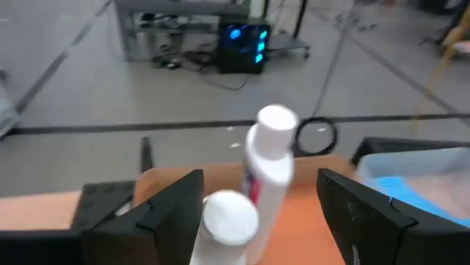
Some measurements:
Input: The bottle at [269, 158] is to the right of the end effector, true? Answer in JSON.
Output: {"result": true}
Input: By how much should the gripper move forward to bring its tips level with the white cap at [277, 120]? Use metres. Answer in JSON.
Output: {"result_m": 0.063}
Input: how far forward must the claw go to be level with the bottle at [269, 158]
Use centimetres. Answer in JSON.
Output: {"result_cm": 6.2}
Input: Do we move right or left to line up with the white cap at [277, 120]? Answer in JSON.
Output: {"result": "right"}
